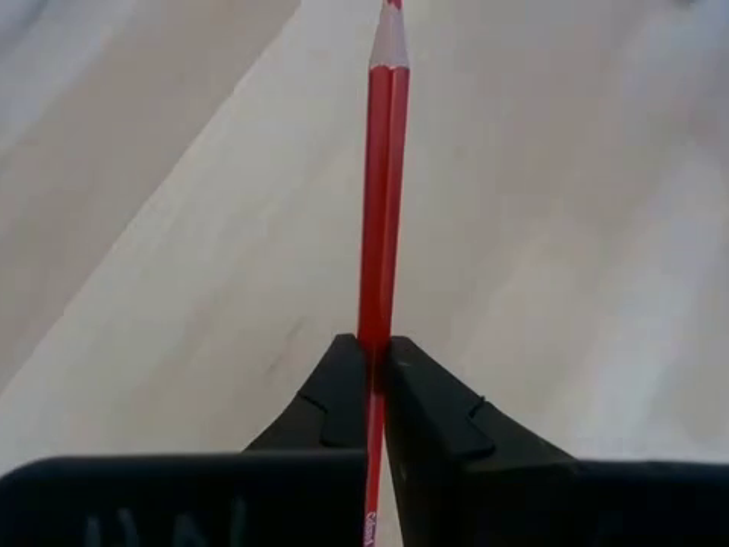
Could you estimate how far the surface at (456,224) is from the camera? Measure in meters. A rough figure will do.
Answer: 0.22 meters
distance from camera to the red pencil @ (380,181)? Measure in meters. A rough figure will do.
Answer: 0.09 meters
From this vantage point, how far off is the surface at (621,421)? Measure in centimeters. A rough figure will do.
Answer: 23 centimeters
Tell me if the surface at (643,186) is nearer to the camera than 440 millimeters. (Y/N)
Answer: Y
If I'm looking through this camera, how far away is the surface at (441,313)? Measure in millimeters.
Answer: 209 millimeters
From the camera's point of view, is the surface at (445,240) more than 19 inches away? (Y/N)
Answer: N
